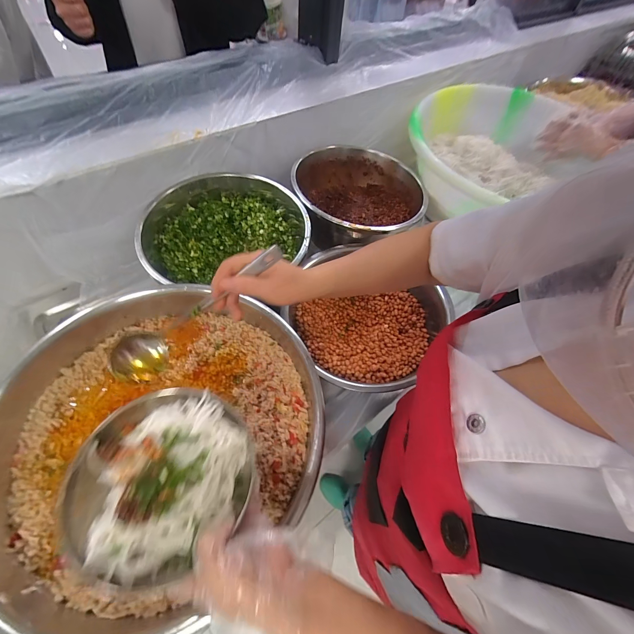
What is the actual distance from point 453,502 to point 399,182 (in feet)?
2.817

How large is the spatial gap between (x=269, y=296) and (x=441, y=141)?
3.338 feet

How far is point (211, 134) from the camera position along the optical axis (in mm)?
647

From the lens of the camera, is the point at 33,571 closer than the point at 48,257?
Yes

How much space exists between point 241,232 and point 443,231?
510 mm

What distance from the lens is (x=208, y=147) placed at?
657 millimetres

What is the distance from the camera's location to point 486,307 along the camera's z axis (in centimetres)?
27.7

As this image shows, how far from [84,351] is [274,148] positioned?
642 millimetres

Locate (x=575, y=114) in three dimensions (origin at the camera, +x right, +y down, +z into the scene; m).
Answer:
(0.718, -0.563, 0.811)

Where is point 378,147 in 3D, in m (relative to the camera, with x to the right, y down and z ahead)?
(0.217, -0.596, 1.026)

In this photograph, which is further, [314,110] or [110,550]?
[314,110]

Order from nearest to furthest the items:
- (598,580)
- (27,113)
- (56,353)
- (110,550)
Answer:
(598,580) → (110,550) → (56,353) → (27,113)

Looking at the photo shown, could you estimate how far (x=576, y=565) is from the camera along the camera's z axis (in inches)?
5.49

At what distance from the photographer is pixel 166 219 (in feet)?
2.257

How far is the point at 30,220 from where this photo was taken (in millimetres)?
551

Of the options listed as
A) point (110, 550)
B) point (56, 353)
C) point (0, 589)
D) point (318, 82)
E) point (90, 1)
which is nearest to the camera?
point (110, 550)

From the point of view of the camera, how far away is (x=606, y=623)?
4.87 inches

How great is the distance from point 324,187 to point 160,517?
872 millimetres

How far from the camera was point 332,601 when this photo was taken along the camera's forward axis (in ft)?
0.808

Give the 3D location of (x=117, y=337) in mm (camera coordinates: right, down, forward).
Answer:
(-357, 36, 521)

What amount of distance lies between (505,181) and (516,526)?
107.0 centimetres

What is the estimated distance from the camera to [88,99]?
602mm

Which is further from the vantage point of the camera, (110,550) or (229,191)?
(229,191)
